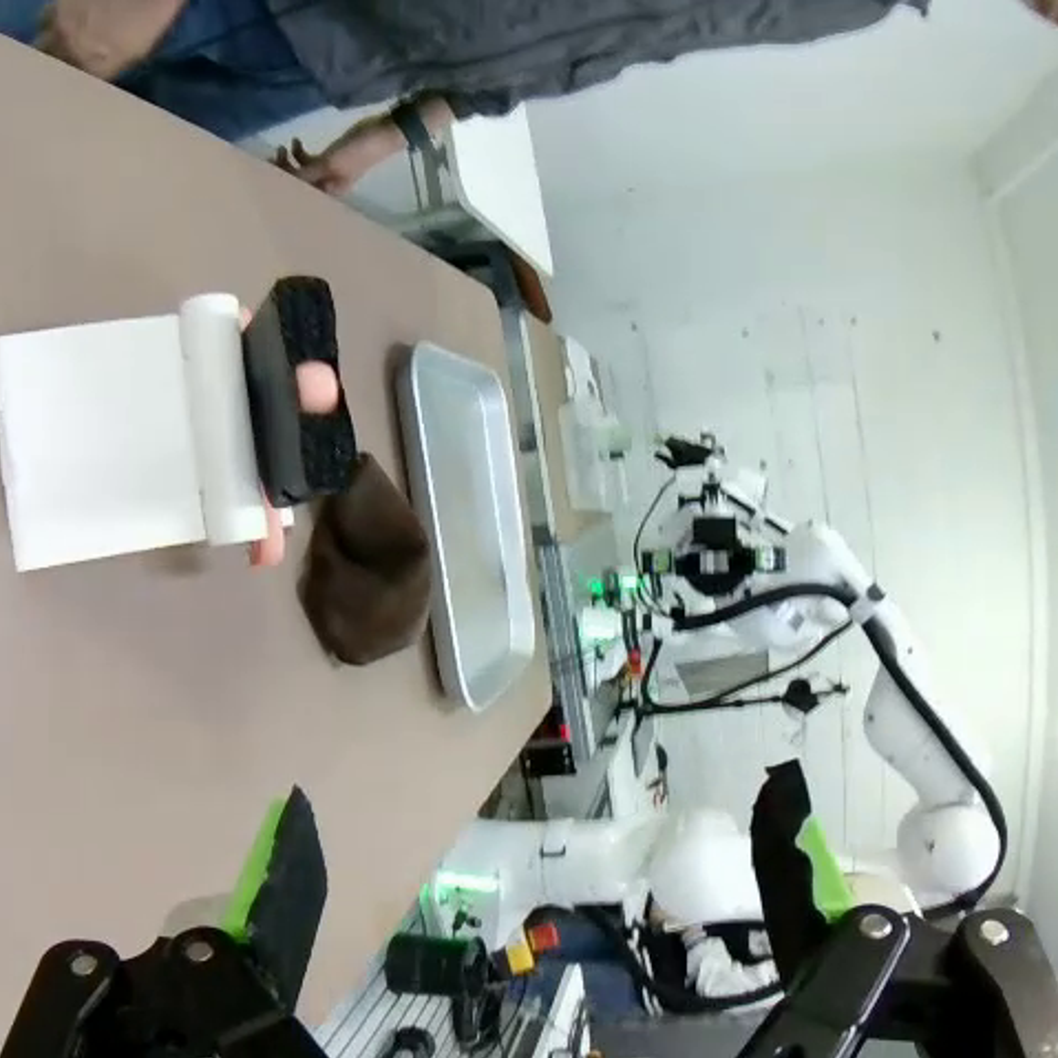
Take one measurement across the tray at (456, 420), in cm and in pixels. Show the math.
Actual size ≈ 36.0 cm
Opposite edges: (444, 351), (496, 696)
Apparent size = √((496 - 444)² + (696 - 351)²) = 349 px
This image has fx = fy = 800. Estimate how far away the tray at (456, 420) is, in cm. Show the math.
Depth = focal length · actual size / apparent size = 800 · 36.0 / 349 = 82.5 cm
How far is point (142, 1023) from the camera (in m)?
0.082
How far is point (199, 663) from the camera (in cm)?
41.6
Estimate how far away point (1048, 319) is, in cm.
266.8
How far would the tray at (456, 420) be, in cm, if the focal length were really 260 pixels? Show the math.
Depth = focal length · actual size / apparent size = 260 · 36.0 / 349 = 26.8 cm
